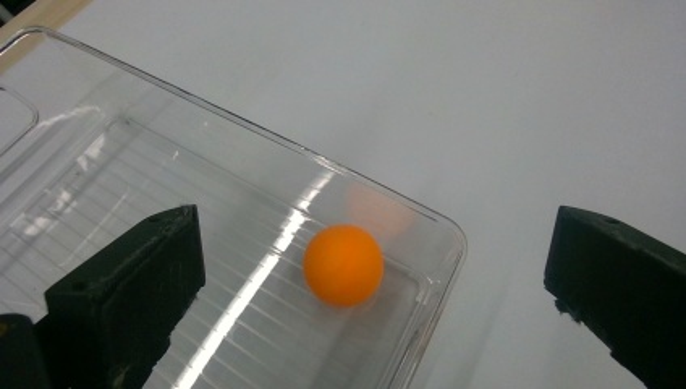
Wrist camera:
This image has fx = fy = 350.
> Quick check: width of the orange ball at column 343, row 258? [inches] Answer in a sentence.
I'd estimate 1.5in.
